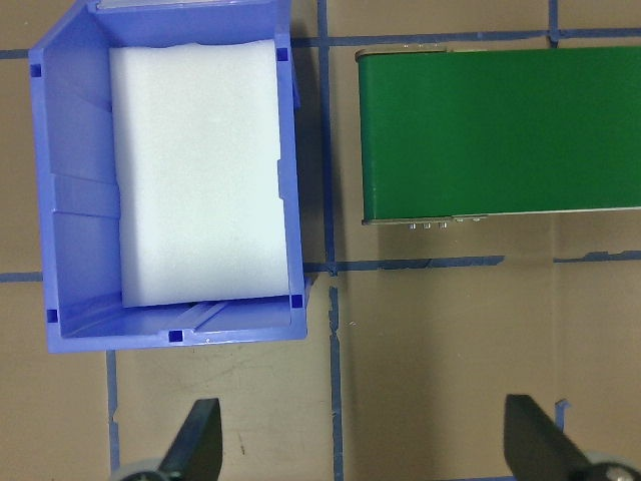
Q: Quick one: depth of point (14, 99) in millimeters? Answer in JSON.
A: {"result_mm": 491}
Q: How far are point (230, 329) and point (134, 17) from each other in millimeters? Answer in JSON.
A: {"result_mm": 302}
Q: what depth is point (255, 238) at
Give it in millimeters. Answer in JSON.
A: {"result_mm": 451}
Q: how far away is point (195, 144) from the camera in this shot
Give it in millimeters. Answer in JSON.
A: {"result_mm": 453}
